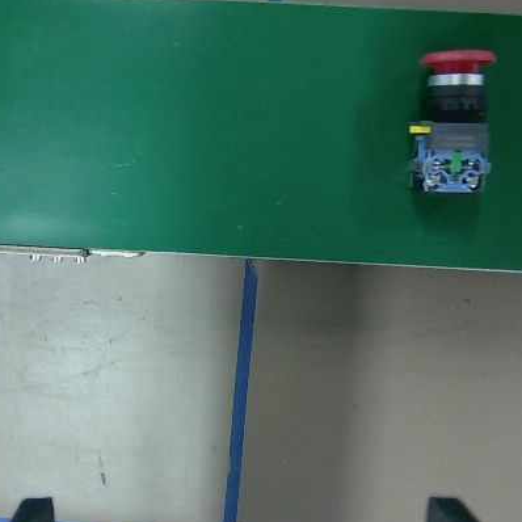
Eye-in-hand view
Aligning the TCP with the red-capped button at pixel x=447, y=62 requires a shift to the right.
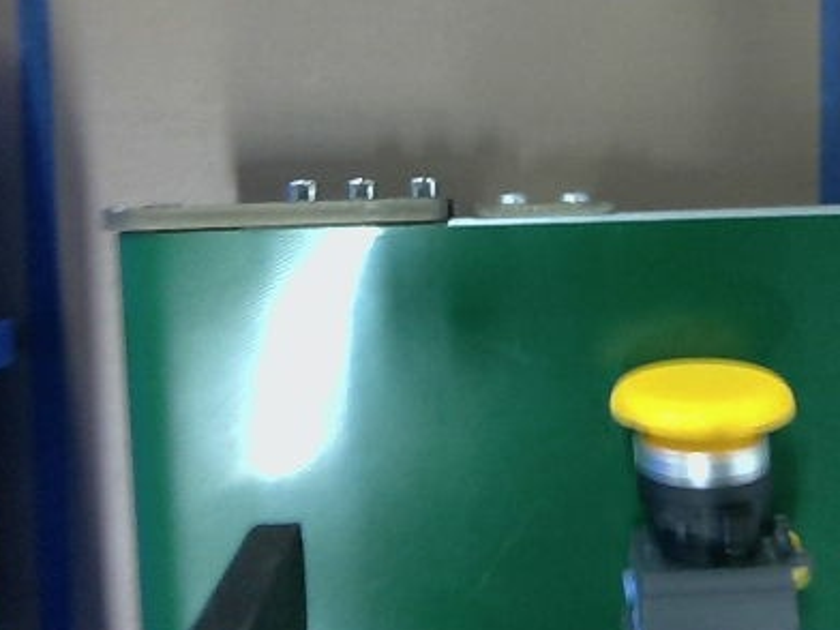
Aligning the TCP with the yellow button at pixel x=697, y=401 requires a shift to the right.
